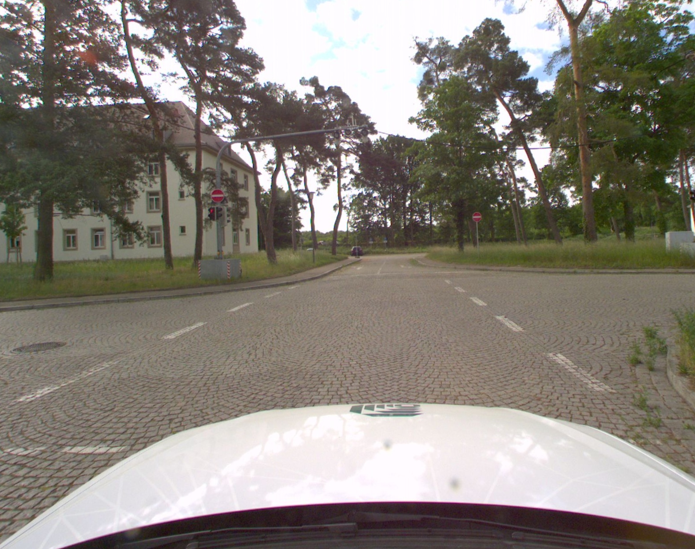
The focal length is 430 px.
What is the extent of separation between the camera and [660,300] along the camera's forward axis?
9.48m

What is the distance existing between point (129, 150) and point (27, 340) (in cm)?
1562

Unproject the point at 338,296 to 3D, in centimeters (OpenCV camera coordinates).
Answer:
(-22, 63, 1281)

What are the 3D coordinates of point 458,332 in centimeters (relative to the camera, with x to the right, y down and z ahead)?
(190, 95, 722)

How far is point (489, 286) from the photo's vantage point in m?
14.4

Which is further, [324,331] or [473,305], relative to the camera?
[473,305]

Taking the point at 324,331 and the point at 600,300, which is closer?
the point at 324,331

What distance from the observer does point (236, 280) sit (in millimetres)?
20031

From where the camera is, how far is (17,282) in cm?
1868

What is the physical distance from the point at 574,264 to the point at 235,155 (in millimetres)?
46648

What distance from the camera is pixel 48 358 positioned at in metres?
7.06

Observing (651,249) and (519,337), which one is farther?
(651,249)

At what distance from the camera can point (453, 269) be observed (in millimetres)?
25455

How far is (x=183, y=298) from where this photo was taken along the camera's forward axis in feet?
50.7

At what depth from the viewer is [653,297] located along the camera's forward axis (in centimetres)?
1005

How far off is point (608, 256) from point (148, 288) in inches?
816

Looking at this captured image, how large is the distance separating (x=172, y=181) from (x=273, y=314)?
38995mm

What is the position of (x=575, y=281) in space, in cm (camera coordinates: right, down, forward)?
(826, 24, 1502)

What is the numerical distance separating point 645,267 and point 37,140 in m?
25.9

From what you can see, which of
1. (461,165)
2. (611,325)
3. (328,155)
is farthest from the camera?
(461,165)

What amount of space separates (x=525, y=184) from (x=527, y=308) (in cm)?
5526

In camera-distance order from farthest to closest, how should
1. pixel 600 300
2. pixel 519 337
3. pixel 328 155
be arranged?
pixel 328 155 → pixel 600 300 → pixel 519 337

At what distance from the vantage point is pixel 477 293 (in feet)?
40.4
